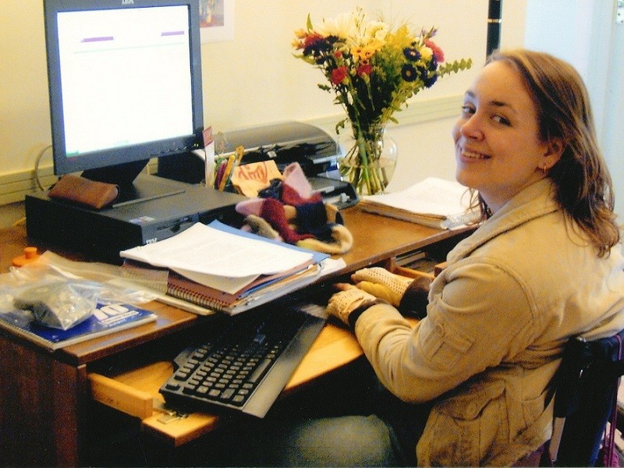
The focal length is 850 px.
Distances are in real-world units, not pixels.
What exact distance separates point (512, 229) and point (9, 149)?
123cm

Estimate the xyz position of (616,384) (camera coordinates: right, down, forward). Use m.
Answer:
(0.50, 0.25, 1.40)

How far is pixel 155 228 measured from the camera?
68.0 inches

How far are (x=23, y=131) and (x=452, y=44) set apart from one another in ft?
6.01

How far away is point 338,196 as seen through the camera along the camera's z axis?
2.25 metres

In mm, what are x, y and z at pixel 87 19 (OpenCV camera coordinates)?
(-453, -433, 1725)

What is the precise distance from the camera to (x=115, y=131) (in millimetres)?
1844

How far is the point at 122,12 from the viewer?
70.8 inches

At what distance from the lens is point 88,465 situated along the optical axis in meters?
1.44

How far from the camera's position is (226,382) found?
1.38 m

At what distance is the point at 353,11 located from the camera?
2841mm

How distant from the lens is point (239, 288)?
1.53 metres

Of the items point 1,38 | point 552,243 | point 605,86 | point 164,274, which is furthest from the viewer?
point 605,86

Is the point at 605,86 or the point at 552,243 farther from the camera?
the point at 605,86

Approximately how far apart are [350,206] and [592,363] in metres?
1.01

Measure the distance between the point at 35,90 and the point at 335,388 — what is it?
3.29 feet

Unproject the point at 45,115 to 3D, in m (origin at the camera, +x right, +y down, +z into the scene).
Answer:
(-0.65, -0.29, 2.07)

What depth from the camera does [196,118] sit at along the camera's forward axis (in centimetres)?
202

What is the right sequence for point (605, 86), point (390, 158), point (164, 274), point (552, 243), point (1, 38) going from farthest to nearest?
point (605, 86)
point (390, 158)
point (1, 38)
point (164, 274)
point (552, 243)

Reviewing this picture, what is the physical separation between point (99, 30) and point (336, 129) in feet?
2.84

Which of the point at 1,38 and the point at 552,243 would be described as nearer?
the point at 552,243

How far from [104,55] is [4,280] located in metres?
0.51

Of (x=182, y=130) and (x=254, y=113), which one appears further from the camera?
(x=254, y=113)
